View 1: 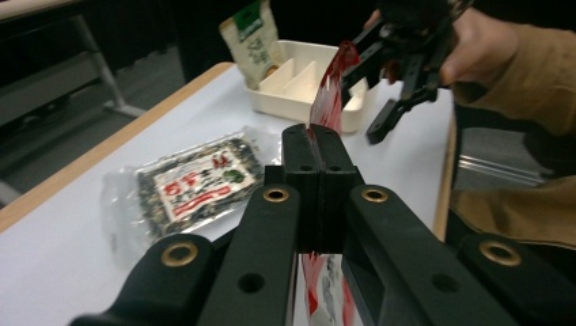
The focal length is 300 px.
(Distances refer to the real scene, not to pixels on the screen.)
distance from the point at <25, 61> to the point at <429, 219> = 208.0 cm
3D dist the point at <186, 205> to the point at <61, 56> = 195.6 cm
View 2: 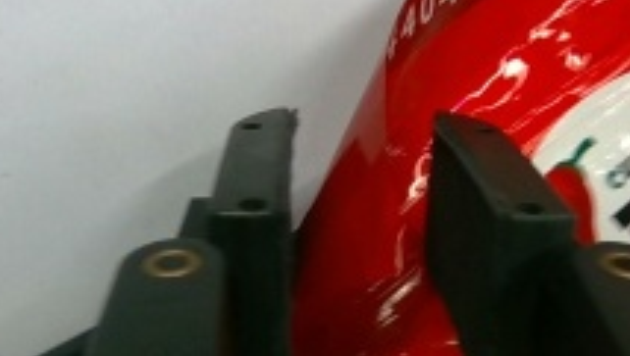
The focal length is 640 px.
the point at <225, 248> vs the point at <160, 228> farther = the point at <160, 228>
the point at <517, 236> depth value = 7.5 cm
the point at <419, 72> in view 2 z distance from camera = 10.1 cm
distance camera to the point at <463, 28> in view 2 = 10.0 cm
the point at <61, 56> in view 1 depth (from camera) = 174.5 cm
